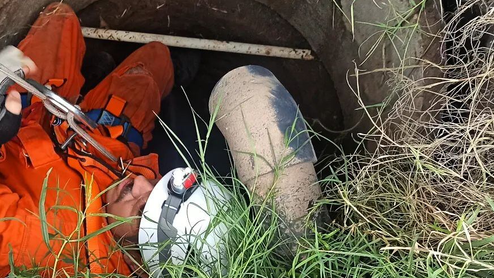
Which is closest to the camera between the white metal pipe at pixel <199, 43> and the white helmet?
white helmet

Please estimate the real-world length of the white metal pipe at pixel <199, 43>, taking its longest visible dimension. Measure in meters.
0.66

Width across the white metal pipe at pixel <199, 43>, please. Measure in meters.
0.03

